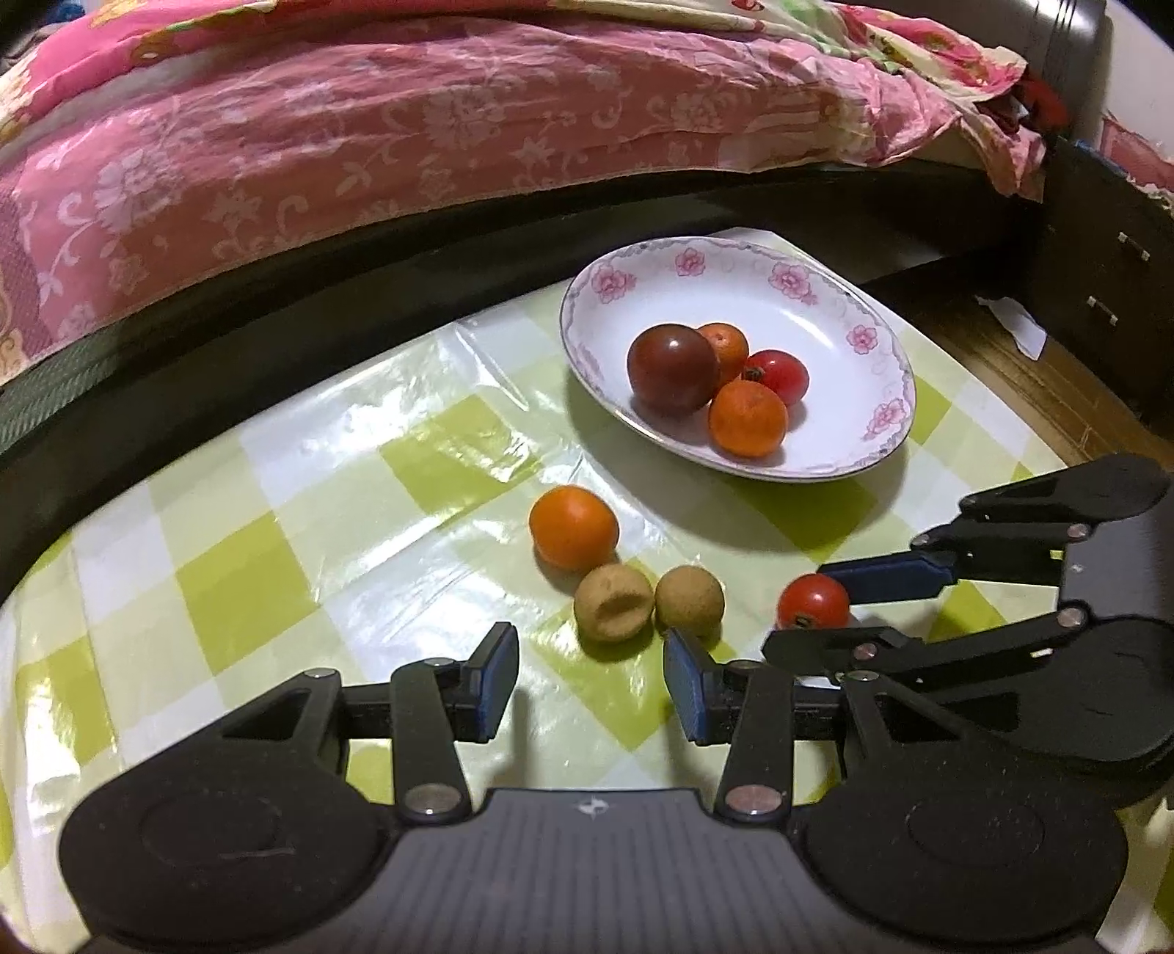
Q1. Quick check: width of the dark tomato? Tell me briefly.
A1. It measures about 4.0 cm.

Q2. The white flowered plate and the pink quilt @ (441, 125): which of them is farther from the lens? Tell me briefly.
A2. The more distant is the white flowered plate.

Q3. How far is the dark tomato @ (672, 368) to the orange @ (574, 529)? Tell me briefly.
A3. That's roughly 8.2 cm.

